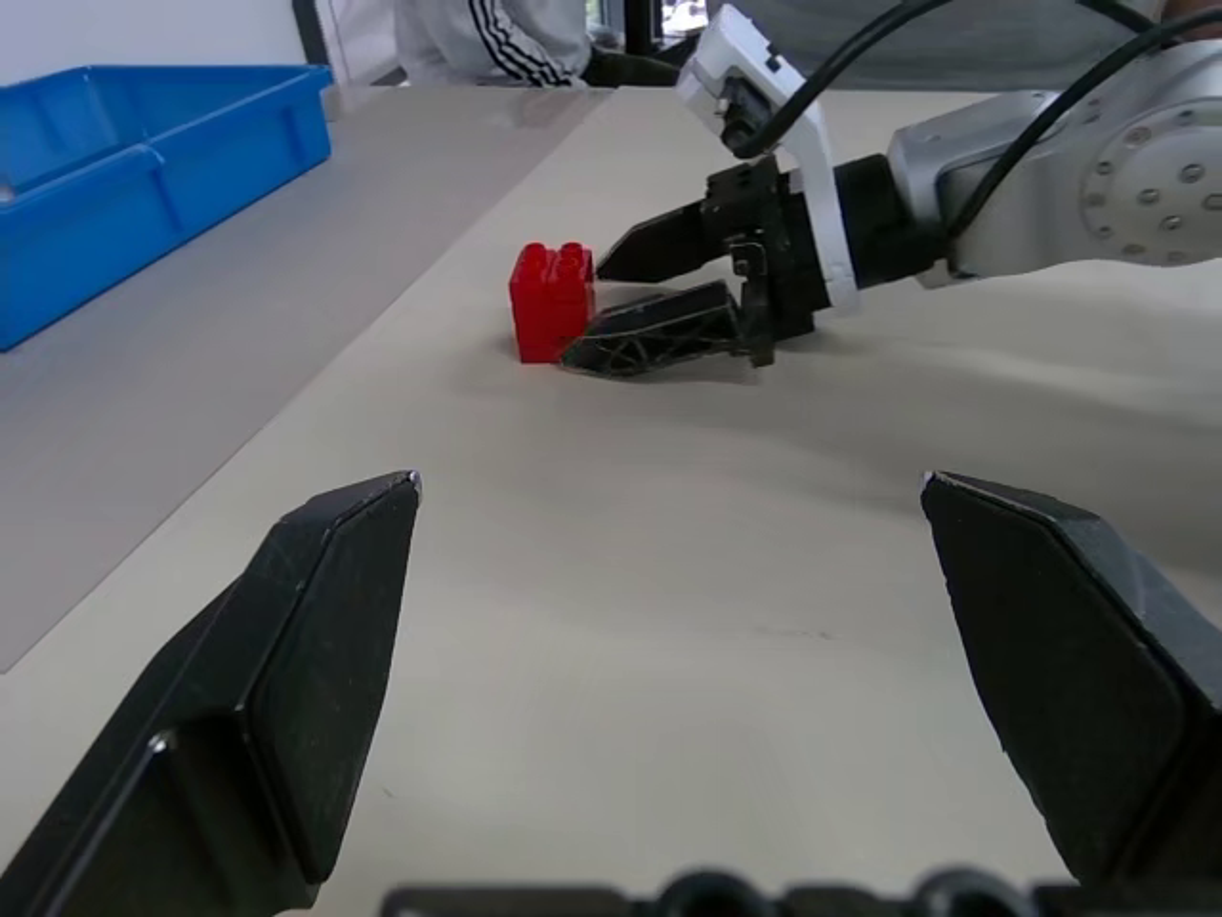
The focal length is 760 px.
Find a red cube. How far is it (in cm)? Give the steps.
Location: (548, 297)
Edges: (549, 246), (555, 364)
Span in pixels = sqrt((555 - 549)**2 + (364 - 246)**2) = 118 px
True span ~ 5.0 cm
Depth = focal length * true span / span in pixels = 760 * 5.0 / 118 = 32.2 cm
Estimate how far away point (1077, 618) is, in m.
0.070
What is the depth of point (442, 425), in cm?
29.3
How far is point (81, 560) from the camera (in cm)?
24.8
